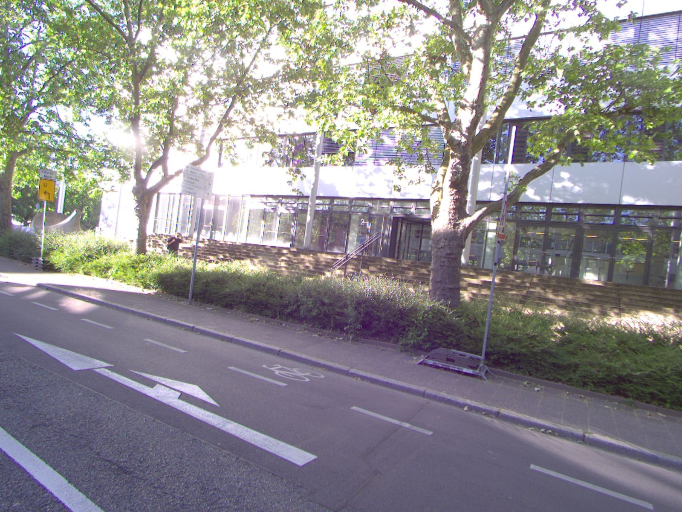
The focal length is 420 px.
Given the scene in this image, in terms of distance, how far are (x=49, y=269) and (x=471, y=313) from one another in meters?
14.3

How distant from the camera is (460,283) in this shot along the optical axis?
8.90m

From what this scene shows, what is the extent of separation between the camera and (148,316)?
29.8 feet

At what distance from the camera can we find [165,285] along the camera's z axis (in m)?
12.0

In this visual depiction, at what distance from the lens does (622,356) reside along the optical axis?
7253 millimetres

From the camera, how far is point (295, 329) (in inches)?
375

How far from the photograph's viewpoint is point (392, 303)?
8.87 m

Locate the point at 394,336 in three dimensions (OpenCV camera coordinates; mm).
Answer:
(1092, 1620, 8785)

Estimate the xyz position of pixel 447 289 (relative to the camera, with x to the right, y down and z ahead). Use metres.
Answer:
(2.17, 0.66, 8.72)

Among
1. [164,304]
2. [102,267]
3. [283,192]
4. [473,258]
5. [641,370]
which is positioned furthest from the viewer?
[283,192]

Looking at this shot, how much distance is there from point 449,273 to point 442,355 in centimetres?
193

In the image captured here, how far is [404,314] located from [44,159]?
848 inches

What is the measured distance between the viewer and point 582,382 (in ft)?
23.2

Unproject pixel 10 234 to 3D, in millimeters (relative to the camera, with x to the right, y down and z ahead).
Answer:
(-13763, -867, 16739)

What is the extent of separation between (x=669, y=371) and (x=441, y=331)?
345 cm

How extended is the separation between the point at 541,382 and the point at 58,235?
18.4m

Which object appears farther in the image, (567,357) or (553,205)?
(553,205)

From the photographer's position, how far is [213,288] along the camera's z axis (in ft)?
36.6

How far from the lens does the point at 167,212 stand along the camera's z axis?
3162 cm

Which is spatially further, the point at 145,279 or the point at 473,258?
the point at 473,258

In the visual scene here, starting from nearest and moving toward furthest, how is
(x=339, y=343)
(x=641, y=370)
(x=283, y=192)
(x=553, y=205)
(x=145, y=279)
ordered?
(x=641, y=370)
(x=339, y=343)
(x=145, y=279)
(x=553, y=205)
(x=283, y=192)

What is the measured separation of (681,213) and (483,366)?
56.7 ft

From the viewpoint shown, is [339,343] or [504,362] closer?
[504,362]
